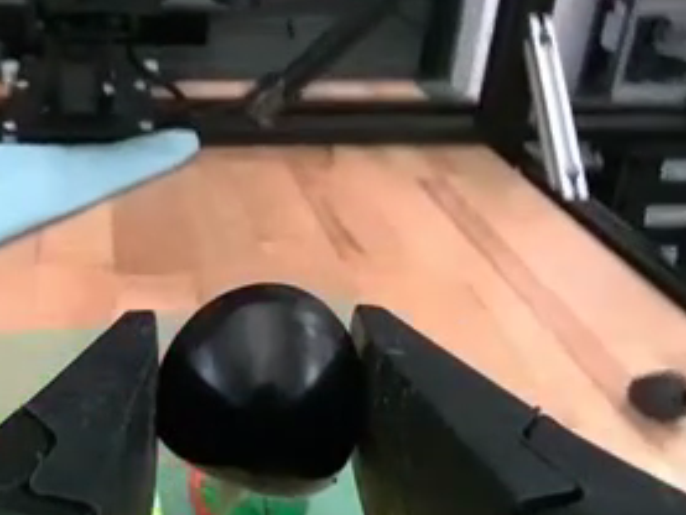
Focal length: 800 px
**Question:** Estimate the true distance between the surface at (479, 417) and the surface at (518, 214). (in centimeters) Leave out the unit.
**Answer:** 54.5

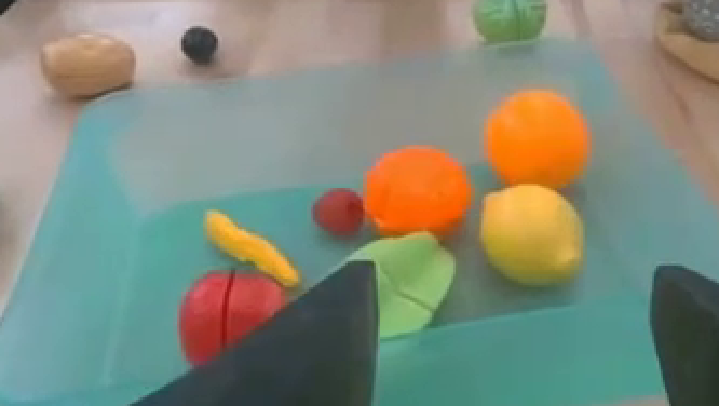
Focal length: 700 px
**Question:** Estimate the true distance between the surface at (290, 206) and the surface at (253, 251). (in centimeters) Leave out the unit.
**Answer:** 4.7

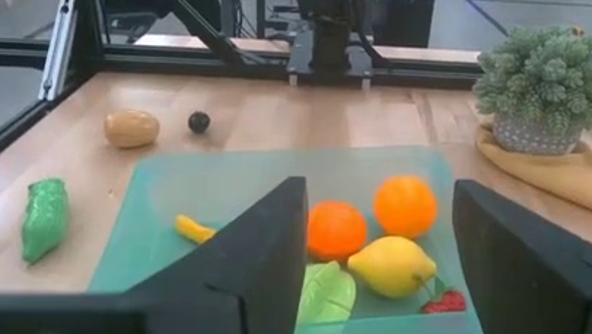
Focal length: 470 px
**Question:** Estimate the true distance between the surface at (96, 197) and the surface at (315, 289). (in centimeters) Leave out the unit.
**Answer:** 25.3

